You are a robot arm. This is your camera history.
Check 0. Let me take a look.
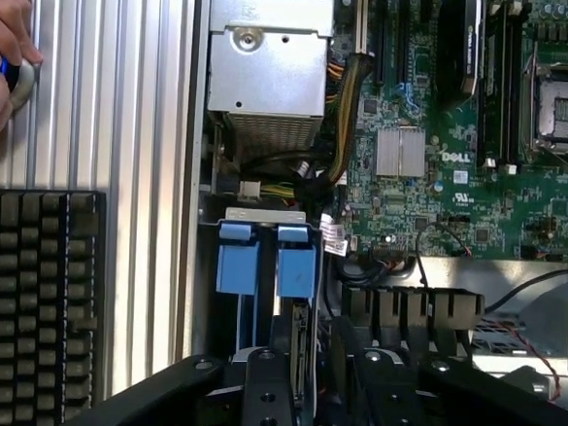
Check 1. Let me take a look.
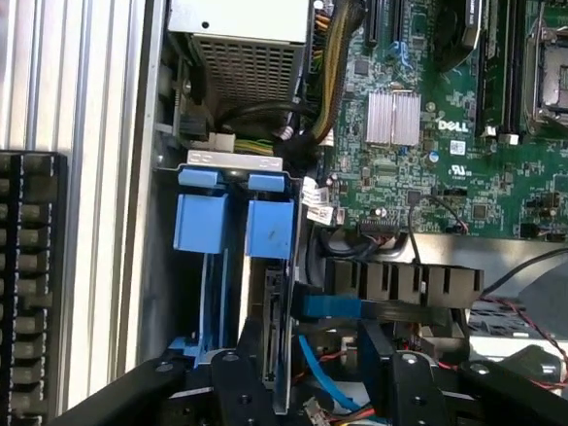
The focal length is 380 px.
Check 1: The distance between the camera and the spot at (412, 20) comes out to 13 in.
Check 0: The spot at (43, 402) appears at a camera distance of 13 in.
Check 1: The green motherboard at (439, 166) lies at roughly 13 in from the camera.
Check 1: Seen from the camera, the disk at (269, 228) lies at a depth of 7 in.
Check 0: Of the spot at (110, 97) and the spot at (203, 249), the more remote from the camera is the spot at (110, 97).
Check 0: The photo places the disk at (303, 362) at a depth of 9 in.
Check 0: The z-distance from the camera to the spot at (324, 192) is 11 in.
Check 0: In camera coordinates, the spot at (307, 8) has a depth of 8 in.
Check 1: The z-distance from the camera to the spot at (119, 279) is 13 in.
